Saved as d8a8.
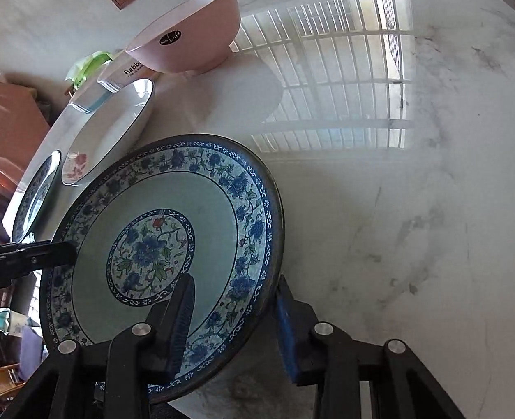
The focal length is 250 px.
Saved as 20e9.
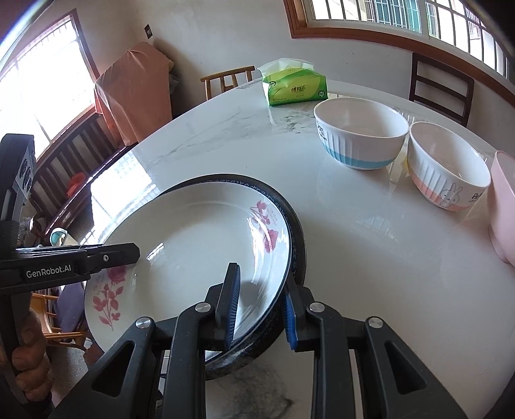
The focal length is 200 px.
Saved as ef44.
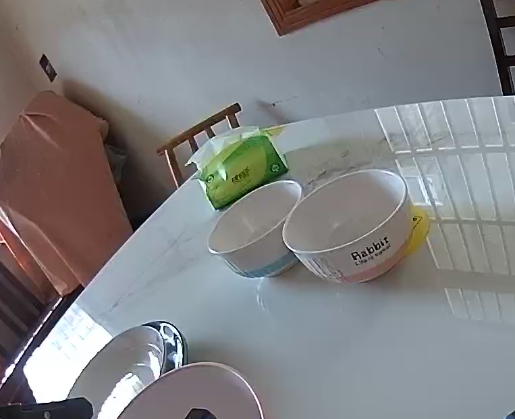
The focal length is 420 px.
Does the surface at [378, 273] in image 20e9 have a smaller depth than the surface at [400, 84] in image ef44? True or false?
True.
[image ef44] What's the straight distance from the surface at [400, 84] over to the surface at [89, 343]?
108.0 cm.
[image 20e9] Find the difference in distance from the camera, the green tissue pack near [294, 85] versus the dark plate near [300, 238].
19.4 cm.
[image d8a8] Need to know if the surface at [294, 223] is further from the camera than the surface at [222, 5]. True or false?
False.
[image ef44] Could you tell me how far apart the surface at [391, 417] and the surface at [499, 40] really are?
100.1 cm.
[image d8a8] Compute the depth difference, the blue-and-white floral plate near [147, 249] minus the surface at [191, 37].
-3.4 cm.
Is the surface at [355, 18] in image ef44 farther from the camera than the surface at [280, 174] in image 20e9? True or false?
True.
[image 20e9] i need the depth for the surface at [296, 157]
24.0 cm.
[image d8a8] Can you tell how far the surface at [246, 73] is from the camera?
22.5 cm.
